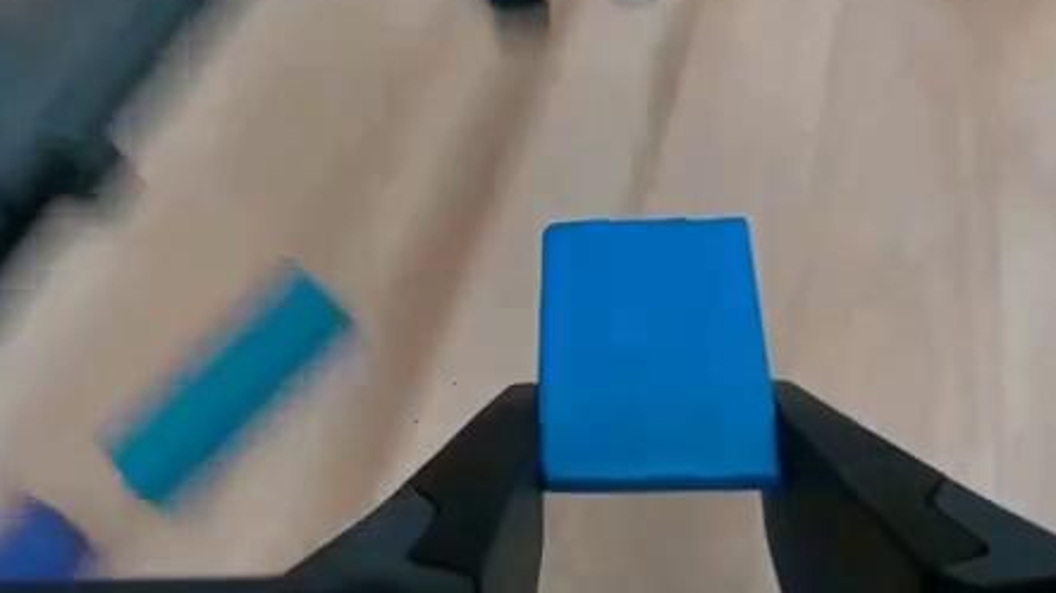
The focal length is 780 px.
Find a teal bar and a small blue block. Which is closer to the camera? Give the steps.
Teal bar: pixel (218, 398), depth ≈ 20.9 cm
Small blue block: pixel (653, 347), depth ≈ 9.7 cm
Compare the depths: 9.7 < 20.9
Closer to the camera: small blue block
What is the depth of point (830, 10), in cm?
25.6
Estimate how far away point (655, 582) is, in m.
0.17
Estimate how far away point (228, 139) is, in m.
0.30
